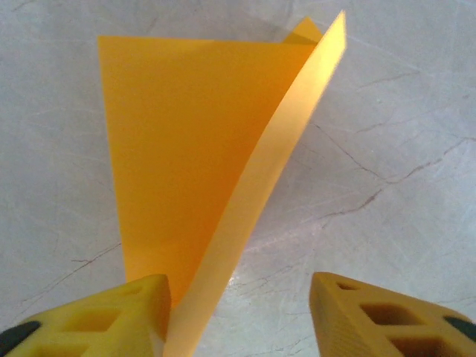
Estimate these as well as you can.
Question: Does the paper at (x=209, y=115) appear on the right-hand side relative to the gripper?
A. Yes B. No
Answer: B

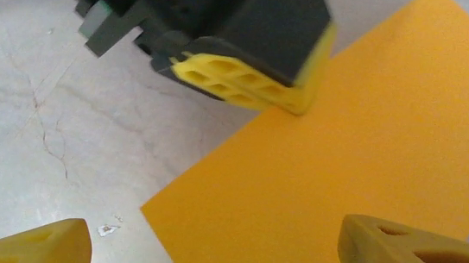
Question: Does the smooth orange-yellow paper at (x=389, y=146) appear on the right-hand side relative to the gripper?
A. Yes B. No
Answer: A

